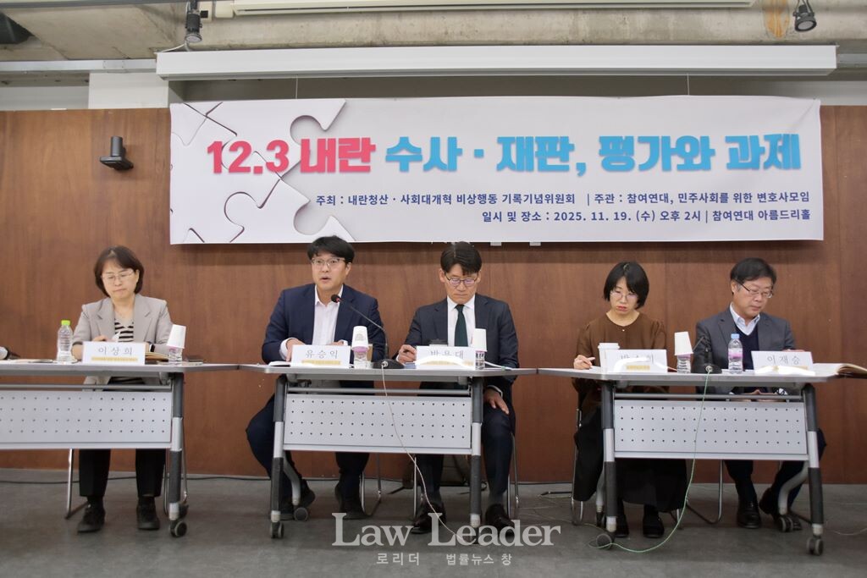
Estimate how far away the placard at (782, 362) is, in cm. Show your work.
Opposite edges: (752, 363), (813, 361)
Actual size: about 25.3 cm
Apparent size = sqrt((813 - 752)^2 + (363 - 361)^2) = 61 px
Focal length: about 800 px
Depth = focal length * actual size / apparent size = 800 * 25.3 / 61 = 331.8 cm
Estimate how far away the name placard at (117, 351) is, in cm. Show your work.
Opposite edges: (82, 351), (146, 353)
Actual size: about 27.2 cm
Apparent size = sqrt((146 - 82)^2 + (353 - 351)^2) = 64 px
Depth = focal length * actual size / apparent size = 800 * 27.2 / 64 = 340.0 cm
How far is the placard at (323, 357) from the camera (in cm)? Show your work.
Opposite edges: (291, 355), (350, 356)
Actual size: about 25.5 cm
Apparent size = sqrt((350 - 291)^2 + (356 - 355)^2) = 59 px
Depth = focal length * actual size / apparent size = 800 * 25.5 / 59 = 345.8 cm
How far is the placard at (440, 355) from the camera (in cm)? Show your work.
Opposite edges: (416, 356), (476, 357)
Actual size: about 25.1 cm
Apparent size = sqrt((476 - 416)^2 + (357 - 356)^2) = 60 px
Depth = focal length * actual size / apparent size = 800 * 25.1 / 60 = 334.7 cm
